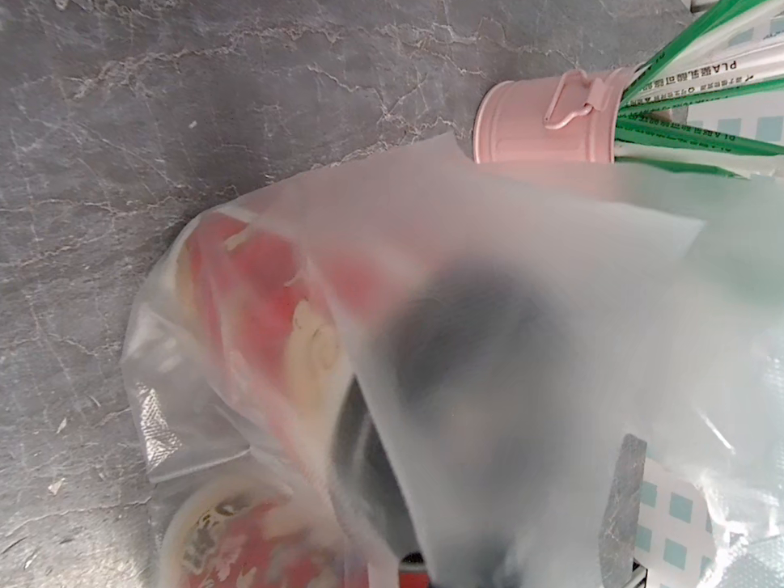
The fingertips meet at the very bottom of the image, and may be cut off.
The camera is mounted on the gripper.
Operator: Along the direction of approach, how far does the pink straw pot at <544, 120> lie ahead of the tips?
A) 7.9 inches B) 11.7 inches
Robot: B)
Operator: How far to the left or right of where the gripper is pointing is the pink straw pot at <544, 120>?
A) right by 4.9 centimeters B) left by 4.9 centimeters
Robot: A)
